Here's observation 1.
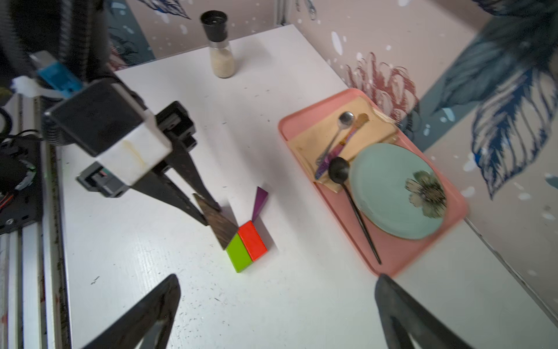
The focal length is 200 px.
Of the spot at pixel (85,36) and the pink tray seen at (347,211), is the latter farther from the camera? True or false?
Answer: true
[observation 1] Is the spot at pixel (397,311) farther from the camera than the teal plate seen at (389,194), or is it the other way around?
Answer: the teal plate seen at (389,194)
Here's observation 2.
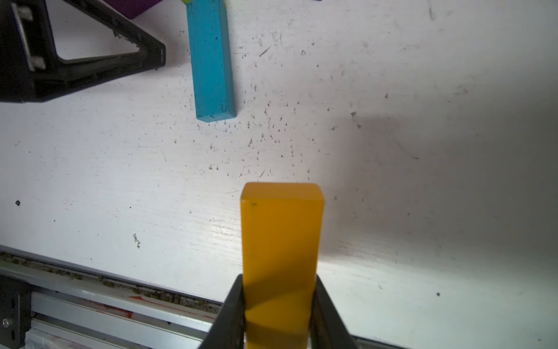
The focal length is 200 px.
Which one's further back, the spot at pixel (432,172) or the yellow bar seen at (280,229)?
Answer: the spot at pixel (432,172)
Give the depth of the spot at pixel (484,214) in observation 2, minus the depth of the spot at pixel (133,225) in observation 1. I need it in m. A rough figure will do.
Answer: -0.23 m
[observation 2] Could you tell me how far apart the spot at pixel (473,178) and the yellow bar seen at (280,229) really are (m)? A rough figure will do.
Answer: approx. 0.15 m
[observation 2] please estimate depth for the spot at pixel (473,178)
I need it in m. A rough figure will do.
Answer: approx. 0.13 m
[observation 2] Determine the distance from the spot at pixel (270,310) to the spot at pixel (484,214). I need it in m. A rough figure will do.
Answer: approx. 0.16 m
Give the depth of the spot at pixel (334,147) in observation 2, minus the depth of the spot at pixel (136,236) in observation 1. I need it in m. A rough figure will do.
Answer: -0.21 m
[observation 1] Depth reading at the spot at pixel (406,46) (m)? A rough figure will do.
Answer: approx. 0.42 m
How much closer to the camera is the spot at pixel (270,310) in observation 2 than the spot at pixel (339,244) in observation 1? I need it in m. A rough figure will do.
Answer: 0.29 m
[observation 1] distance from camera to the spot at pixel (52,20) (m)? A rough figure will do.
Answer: approx. 0.12 m
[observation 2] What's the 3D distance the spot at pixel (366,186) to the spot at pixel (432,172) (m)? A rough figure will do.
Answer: approx. 0.05 m
